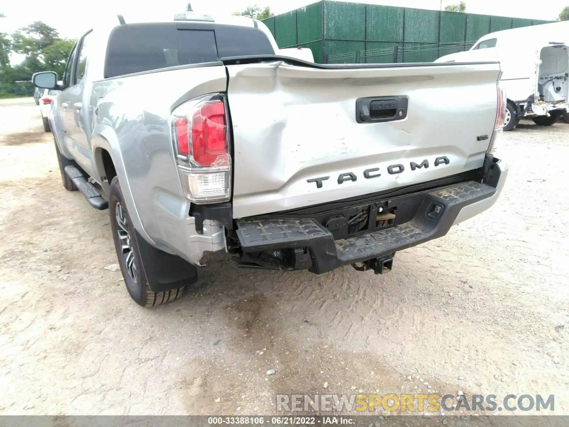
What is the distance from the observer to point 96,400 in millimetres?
2289

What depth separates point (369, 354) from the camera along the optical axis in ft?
8.52

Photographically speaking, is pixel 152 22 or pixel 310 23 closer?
pixel 152 22

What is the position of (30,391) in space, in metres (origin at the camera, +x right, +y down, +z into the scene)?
(-1.46, 1.02, 2.35)

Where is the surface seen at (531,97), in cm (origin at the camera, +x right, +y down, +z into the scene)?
(596, -280, 988)

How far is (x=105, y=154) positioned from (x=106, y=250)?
1.41 metres

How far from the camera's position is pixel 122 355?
264 centimetres

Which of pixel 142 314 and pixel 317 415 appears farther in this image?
pixel 142 314

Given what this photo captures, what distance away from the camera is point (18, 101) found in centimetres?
3378

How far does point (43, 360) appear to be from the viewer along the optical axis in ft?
8.55

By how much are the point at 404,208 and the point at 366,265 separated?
1.50 ft

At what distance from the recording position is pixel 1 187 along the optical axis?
6.74m

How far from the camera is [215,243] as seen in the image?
2.15 m

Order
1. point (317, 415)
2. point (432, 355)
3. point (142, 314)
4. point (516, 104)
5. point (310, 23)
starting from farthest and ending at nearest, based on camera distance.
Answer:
point (310, 23)
point (516, 104)
point (142, 314)
point (432, 355)
point (317, 415)

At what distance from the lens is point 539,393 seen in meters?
2.26

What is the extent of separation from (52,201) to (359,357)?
5238mm

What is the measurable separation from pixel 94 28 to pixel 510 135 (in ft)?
31.7

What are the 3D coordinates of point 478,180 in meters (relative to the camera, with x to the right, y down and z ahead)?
(1.44, -0.25, 3.06)

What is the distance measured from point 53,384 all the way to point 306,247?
5.59ft

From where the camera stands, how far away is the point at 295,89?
2.17 m

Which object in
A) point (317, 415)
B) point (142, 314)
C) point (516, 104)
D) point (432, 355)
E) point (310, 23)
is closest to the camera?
point (317, 415)

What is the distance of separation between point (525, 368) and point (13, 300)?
3704mm

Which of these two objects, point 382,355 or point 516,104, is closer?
point 382,355
